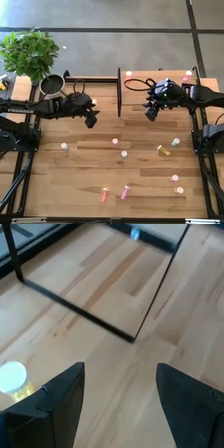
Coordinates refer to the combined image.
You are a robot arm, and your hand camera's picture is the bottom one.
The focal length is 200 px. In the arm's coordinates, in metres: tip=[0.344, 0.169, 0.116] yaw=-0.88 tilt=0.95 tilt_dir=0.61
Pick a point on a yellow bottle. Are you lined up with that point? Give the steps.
Yellow bottle: at (12, 378)
Where the gripper would land if lowered straight down: (101, 424)
Gap right in the image ~ -0.082 m
Gap up in the image ~ 0.021 m
Image right, in the arm's axes = (cos(yaw), sin(yaw)) = (cos(-0.88), sin(-0.88)) = (0.637, -0.771)
Image up, in the arm's axes = (-sin(yaw), cos(yaw)) = (0.771, 0.637)
Move = gap right * image right + gap up * image up = -0.082 * (0.637, -0.771) + 0.021 * (0.771, 0.637) = (-0.036, 0.077) m
Goal = tip + move = (0.344, 0.169) + (-0.036, 0.077) = (0.308, 0.246) m
Length of the move = sqrt((-0.036)**2 + 0.077**2) = 0.085 m
Lined up (within 0.02 m)? 0.085 >= 0.02, so no
